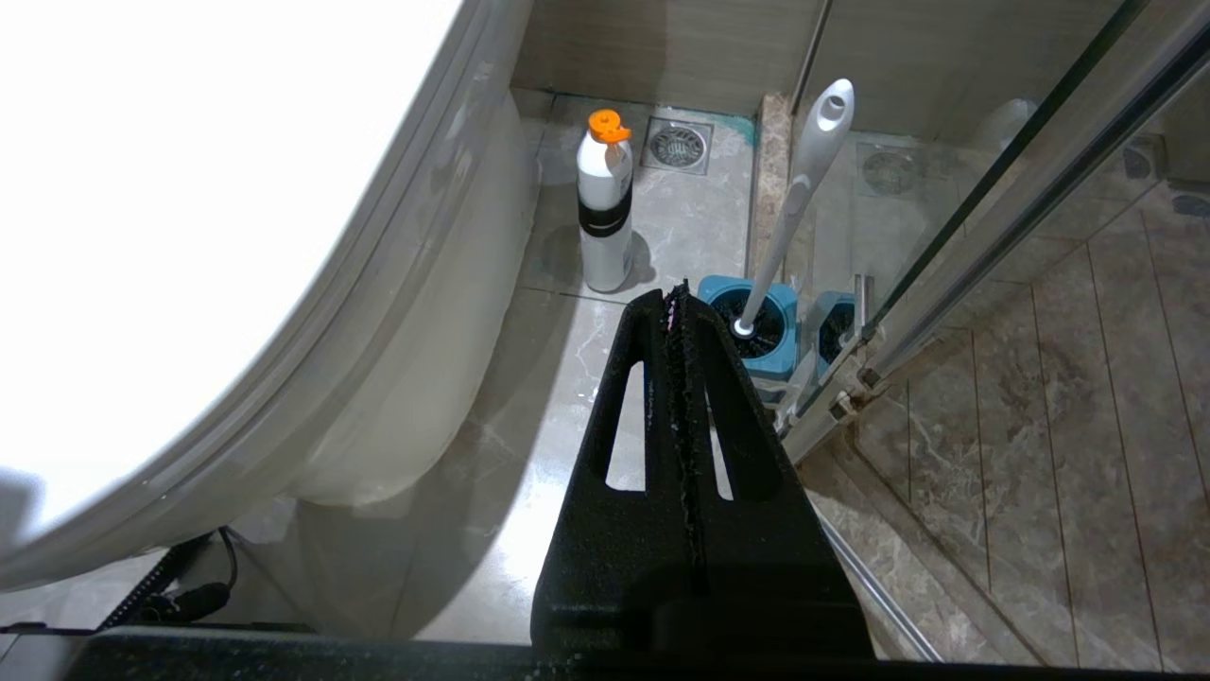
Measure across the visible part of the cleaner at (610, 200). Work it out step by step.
Physical size ≈ 5.9 cm
Edges: (578, 200), (632, 200)
Size in the image = 632 - 578 = 54 px
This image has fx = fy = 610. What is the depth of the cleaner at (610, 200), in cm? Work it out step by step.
Distance from the camera = focal length · physical size / size in the image = 610 · 5.9 / 54 = 66.6 cm
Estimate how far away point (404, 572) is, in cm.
66.2
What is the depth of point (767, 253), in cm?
48.1
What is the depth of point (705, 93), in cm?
89.6
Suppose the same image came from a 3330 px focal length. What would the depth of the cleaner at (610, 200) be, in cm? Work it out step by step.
Distance from the camera = focal length · physical size / size in the image = 3330 · 5.9 / 54 = 363.8 cm
